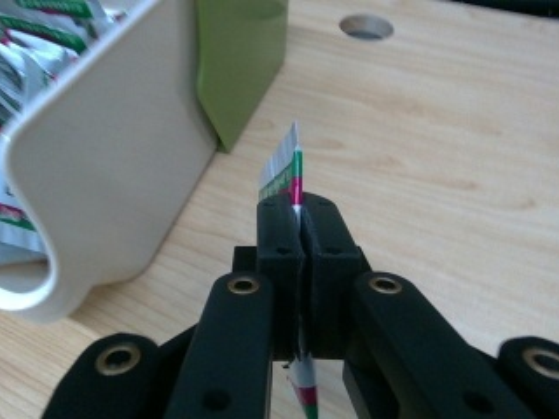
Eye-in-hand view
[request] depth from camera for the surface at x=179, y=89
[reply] 17.2 cm
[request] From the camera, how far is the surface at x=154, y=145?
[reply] 16.4 cm
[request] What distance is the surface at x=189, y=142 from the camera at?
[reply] 20.0 cm
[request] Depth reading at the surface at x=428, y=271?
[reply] 20.2 cm
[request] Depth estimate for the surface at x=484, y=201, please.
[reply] 23.4 cm
